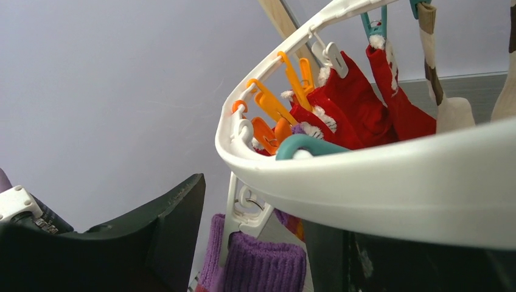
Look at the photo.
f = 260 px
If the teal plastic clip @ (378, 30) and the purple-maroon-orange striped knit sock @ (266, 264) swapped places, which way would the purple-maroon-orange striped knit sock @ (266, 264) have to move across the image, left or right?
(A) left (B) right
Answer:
(B) right
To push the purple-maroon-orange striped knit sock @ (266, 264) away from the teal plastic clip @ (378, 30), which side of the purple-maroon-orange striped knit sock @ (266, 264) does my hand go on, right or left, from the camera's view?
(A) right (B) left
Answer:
(A) right
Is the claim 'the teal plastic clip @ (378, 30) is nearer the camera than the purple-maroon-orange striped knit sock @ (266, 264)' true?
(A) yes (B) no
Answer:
(B) no
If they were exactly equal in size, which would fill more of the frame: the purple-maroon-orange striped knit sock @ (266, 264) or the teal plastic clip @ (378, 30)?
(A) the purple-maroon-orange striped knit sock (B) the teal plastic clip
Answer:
(A) the purple-maroon-orange striped knit sock
